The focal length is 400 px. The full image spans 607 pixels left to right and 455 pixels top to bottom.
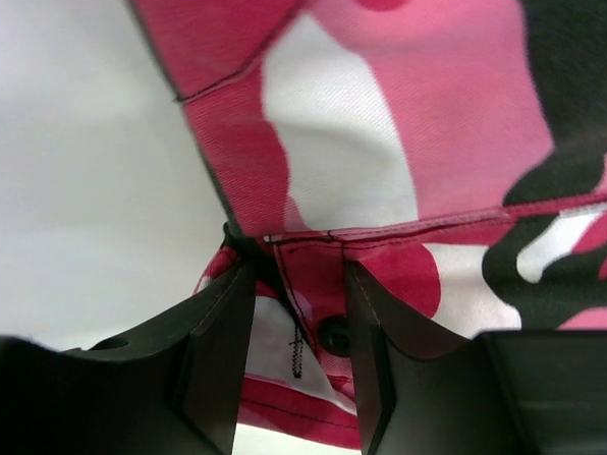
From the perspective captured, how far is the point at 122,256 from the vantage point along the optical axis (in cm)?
17.3

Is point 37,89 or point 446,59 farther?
point 37,89

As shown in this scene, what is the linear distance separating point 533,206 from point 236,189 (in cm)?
9.4

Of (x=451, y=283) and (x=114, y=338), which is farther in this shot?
(x=451, y=283)

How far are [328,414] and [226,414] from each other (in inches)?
2.63

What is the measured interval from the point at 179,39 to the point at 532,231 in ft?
0.400

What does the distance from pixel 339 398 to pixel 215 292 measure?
0.273ft

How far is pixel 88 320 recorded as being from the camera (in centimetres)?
19.5

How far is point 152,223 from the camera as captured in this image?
0.541 ft

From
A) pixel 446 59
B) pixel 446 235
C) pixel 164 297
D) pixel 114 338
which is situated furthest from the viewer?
pixel 164 297

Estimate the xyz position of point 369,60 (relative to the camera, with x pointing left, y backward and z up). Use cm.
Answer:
(-1.7, -10.1, 4.4)

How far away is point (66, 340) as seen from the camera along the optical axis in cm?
20.3

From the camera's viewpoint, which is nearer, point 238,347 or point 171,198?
point 238,347

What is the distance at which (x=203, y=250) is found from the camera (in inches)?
6.87

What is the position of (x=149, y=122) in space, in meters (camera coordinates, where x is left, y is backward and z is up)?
(0.056, -0.141, 0.038)

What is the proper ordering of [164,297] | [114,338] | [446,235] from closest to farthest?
[114,338] → [446,235] → [164,297]

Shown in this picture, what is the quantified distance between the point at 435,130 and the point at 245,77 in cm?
5.5

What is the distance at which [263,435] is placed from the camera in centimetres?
26.4

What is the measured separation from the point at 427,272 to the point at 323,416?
0.233 ft

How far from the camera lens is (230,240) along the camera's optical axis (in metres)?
0.141

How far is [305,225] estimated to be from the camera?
13.3 cm

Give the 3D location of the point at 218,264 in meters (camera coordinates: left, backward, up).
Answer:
(0.030, -0.136, -0.013)

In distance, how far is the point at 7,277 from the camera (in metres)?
0.178
